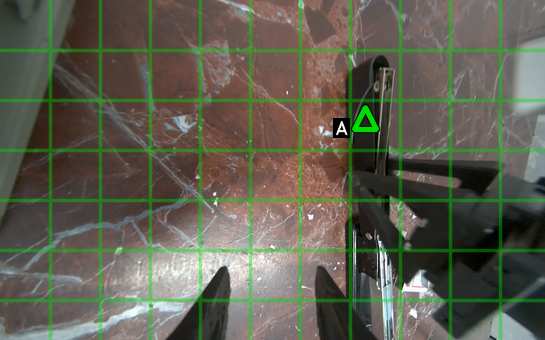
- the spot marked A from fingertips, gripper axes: right by 83 mm, up by 51 mm, forward by 102 mm
